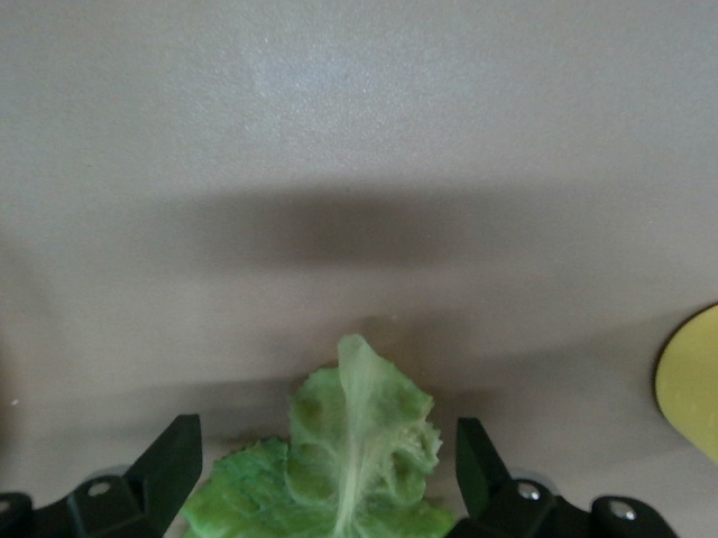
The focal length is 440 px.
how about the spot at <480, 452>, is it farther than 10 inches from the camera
Nope
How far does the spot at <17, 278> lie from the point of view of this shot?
Approx. 6.4 inches
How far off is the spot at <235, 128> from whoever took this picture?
Approx. 5.9 inches
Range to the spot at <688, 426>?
Approx. 6.2 inches
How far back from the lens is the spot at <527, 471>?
Approx. 7.3 inches
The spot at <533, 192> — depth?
Approx. 6.1 inches
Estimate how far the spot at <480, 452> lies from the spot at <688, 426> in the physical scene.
Approx. 3.7 inches
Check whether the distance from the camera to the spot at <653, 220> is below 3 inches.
Nope
